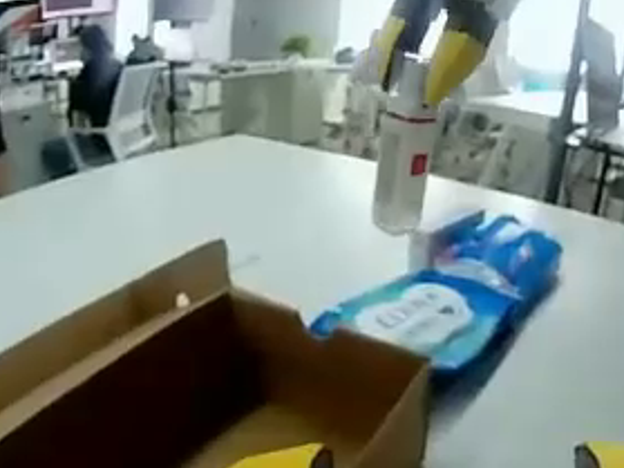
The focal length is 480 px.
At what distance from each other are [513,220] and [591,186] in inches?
77.51

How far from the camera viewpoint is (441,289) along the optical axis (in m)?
0.416

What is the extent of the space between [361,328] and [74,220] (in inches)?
22.04

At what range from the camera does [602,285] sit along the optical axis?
1.569 feet

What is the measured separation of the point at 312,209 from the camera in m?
0.726

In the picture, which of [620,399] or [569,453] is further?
[620,399]

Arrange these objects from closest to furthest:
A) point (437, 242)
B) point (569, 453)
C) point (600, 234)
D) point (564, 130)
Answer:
1. point (569, 453)
2. point (437, 242)
3. point (600, 234)
4. point (564, 130)

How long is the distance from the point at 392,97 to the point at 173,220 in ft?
1.593

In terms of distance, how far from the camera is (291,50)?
16.133 feet

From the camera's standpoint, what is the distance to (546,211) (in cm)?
70.8

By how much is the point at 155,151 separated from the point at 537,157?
89.41 inches

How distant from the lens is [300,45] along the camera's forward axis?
15.991 ft

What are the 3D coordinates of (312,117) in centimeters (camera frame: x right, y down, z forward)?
(-3.2, -110.7, 447.5)

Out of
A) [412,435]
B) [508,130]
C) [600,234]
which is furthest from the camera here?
[508,130]

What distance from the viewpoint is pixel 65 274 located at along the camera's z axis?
0.541m

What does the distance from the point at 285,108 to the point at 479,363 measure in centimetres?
415.7

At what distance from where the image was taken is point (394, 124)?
0.291 meters

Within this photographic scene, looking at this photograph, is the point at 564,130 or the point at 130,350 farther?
the point at 564,130

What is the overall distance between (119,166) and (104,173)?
4.8 cm

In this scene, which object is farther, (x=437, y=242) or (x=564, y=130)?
(x=564, y=130)

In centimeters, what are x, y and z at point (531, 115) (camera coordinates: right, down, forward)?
(99.6, -56.7, 197.9)

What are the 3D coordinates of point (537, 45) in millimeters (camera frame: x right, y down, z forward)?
(2182, -1957, 4125)

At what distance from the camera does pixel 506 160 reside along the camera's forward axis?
7.539ft
